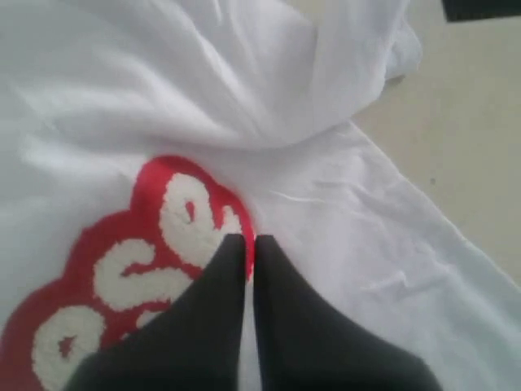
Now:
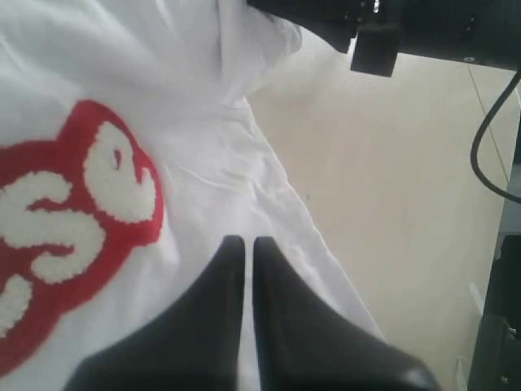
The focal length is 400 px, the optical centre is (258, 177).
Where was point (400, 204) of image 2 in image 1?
out of view
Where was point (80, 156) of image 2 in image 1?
[155, 218]
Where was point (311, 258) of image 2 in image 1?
[445, 255]
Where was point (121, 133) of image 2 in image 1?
[194, 180]
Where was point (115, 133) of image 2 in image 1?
[187, 182]
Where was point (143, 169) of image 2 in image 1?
[224, 208]
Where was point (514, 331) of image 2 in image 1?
out of view
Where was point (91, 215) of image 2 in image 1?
[178, 269]
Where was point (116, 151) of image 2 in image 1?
[187, 203]
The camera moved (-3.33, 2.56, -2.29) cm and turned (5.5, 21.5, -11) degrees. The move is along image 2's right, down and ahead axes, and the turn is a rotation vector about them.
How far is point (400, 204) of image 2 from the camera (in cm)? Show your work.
In image 1: out of view, so can't triangulate
Estimated depth: about 40.4 cm
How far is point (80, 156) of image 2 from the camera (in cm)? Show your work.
In image 1: (155, 218)
Lens distortion: small
Without the rotation = (155, 218) rotated by (-5.5, -21.5, 11) degrees = (-46, 228)
Parallax in x = -46 - 80 = -126 px
Pixels from centre = -46 - 258 = -304 px
Depth = (focal length * move right - pixels from centre * move ahead) / parallax = (400 * (-3.33) - (-304) * (-2.29)) / (-126) = (-1332 - 696.16) / (-126) = -2028.16 / (-126) = 16.1 cm
